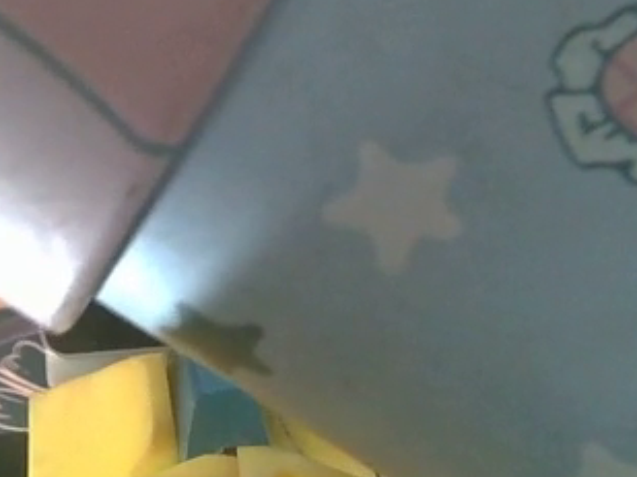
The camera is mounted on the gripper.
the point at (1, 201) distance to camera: 5.8 centimetres
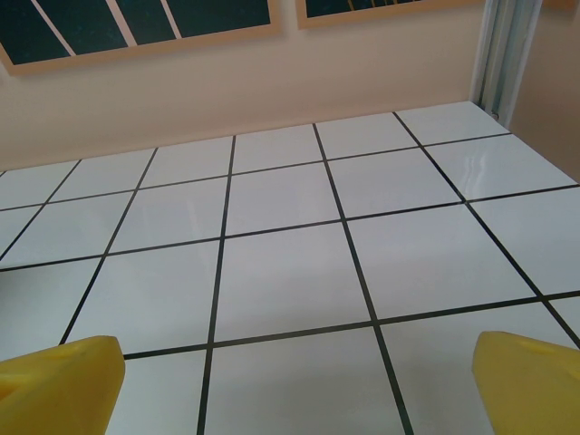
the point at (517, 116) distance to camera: 43.2 centimetres
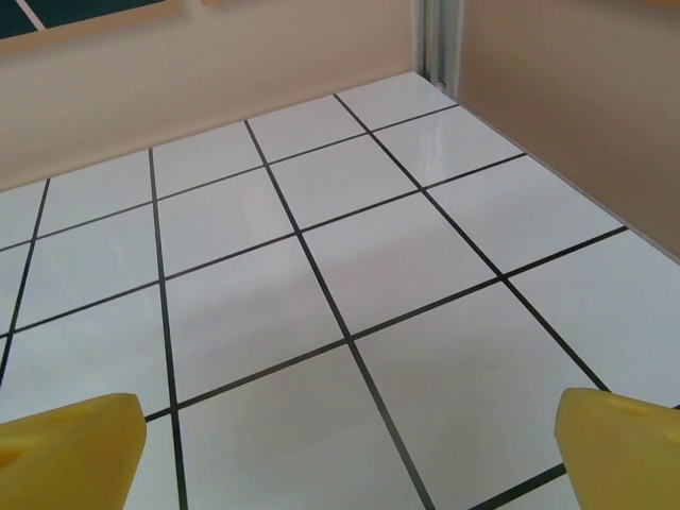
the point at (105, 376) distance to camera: 23.8 centimetres
